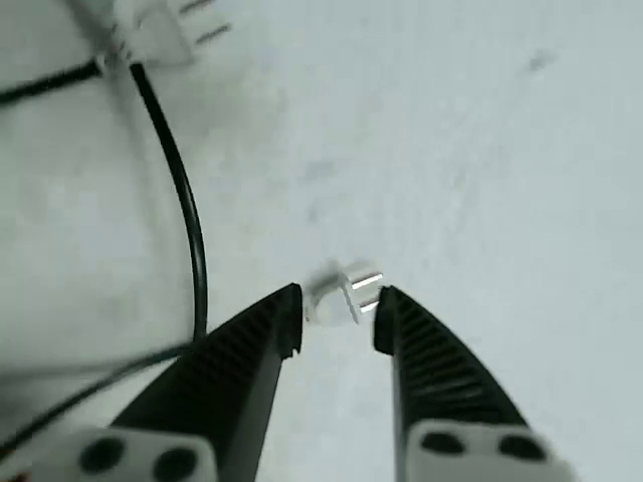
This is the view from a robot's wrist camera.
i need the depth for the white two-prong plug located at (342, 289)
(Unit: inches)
8.4 inches
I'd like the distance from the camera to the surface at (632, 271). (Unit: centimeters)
24.4 centimeters
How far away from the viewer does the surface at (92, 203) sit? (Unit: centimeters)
18.8 centimeters
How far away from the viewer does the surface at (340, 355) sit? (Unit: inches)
8.6 inches
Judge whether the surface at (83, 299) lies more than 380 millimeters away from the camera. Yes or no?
No
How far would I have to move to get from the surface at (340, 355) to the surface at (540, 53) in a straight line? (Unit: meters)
0.170 meters
